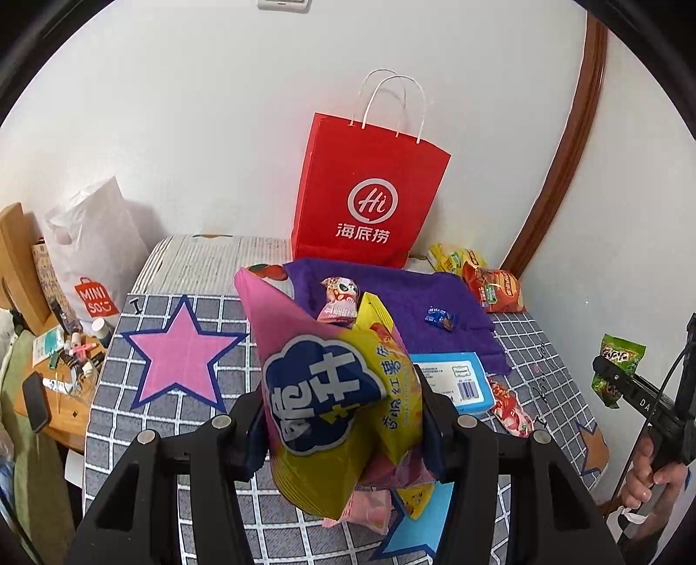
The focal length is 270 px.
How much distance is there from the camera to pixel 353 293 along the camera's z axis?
39.6 centimetres

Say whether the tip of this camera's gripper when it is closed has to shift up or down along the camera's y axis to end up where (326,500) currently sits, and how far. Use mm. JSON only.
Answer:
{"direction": "down", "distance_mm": 29}

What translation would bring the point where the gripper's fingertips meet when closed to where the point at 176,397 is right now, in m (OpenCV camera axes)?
(-0.198, 0.079, 0.128)

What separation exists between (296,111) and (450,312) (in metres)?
0.472

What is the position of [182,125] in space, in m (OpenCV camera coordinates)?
(-0.290, -0.320, 0.338)

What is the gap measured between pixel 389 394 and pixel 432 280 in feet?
1.595

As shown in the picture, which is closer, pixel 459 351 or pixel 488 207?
pixel 459 351

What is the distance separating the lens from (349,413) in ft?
0.235

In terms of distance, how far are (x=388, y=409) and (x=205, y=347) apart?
319mm

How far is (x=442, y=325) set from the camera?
451 millimetres

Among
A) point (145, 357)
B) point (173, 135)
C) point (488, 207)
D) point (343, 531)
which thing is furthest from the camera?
point (488, 207)

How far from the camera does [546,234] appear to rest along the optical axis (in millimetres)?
636

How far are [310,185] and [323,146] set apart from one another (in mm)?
66

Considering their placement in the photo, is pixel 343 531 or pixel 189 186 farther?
pixel 189 186

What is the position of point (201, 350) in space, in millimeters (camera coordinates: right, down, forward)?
(-189, 64, 317)

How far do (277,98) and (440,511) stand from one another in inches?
25.79

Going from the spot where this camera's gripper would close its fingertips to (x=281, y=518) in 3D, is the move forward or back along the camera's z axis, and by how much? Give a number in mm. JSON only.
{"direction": "forward", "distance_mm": 65}

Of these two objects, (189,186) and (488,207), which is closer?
(189,186)

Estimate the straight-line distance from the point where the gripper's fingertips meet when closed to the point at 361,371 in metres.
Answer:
0.063

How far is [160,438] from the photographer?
0.062 meters

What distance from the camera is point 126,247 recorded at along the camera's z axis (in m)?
0.372

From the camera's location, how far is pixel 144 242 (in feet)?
1.528

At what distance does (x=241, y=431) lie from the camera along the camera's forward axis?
72 millimetres

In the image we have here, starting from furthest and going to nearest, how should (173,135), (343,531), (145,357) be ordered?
(173,135), (145,357), (343,531)

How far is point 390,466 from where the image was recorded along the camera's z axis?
0.075m

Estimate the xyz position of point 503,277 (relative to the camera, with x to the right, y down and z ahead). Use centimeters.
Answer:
(37.8, -5.7, 54.9)

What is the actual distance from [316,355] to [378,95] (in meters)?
0.511
